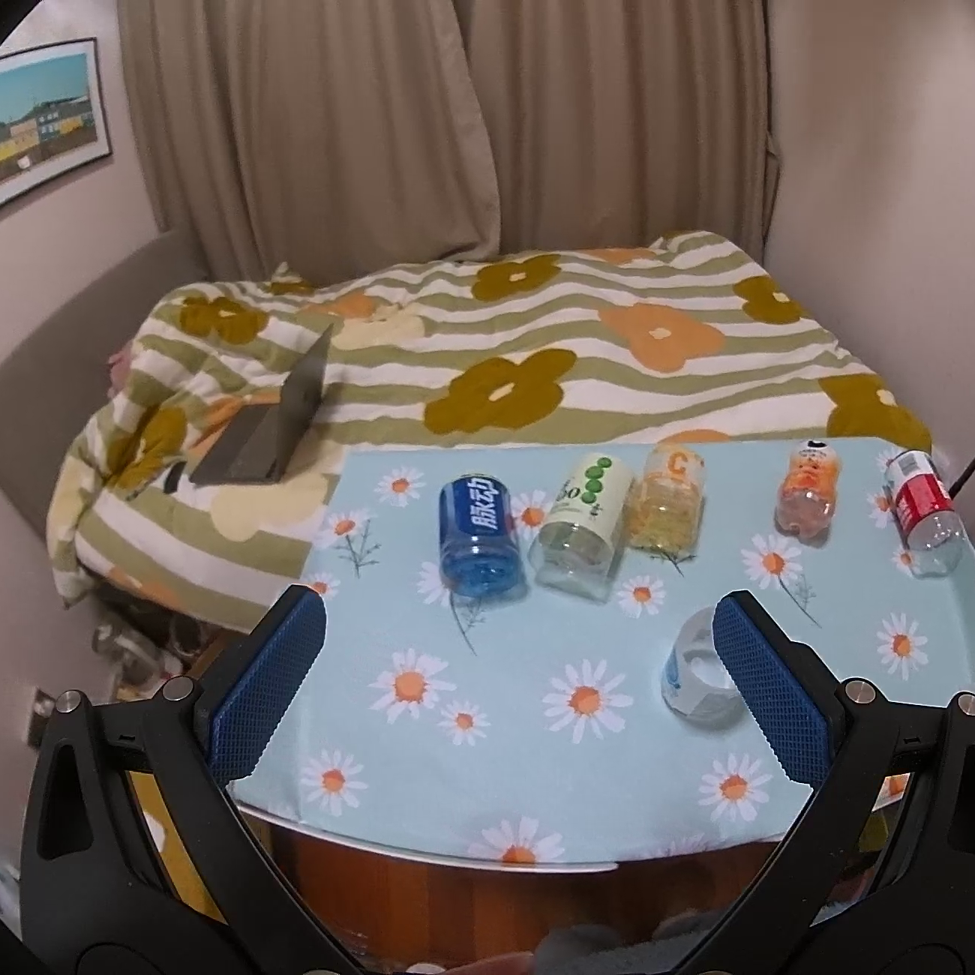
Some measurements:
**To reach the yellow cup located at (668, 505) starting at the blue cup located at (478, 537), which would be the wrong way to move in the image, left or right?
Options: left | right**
left

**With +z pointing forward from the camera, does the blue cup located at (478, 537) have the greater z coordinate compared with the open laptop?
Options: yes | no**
no

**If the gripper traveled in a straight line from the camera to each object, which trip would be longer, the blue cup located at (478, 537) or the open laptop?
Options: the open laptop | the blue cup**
the open laptop

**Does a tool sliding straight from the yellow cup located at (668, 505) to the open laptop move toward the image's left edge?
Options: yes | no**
yes

